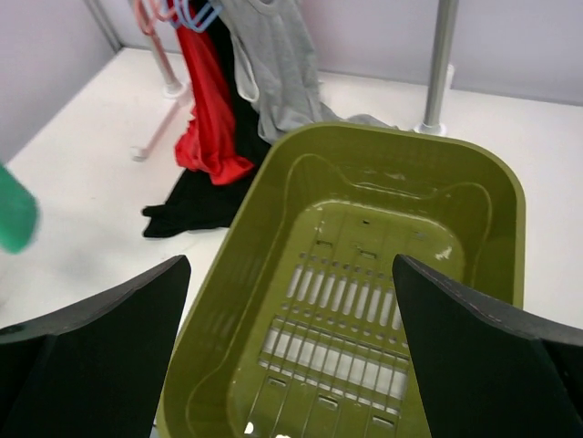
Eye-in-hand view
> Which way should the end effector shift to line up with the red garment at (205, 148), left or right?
left
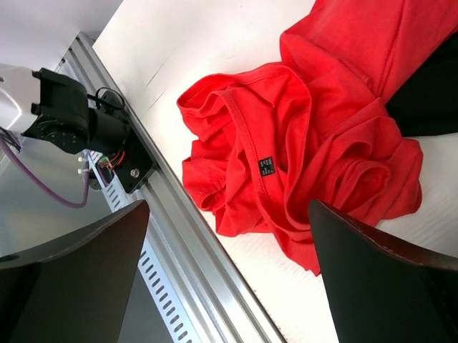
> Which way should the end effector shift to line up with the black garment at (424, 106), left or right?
right
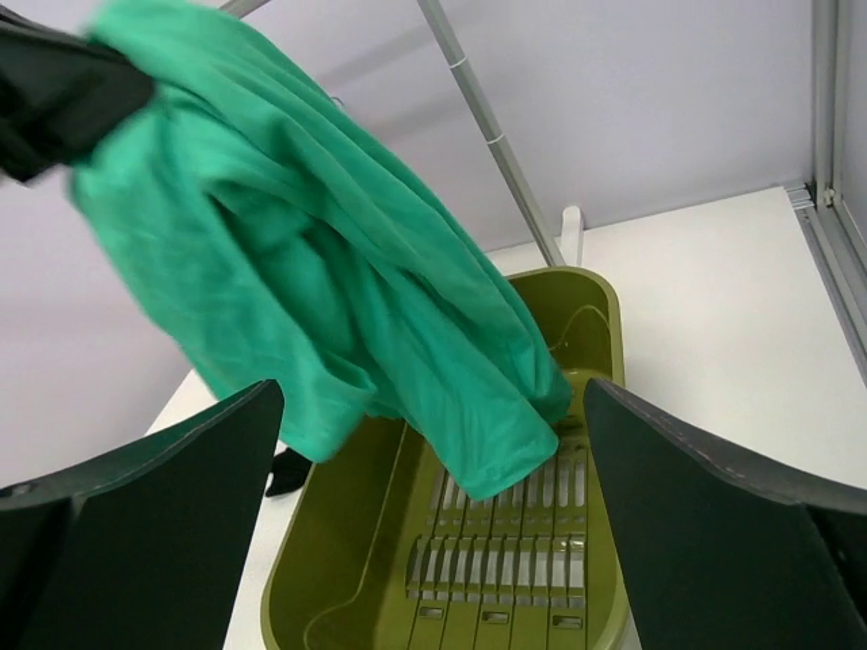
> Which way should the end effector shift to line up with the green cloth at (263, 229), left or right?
left
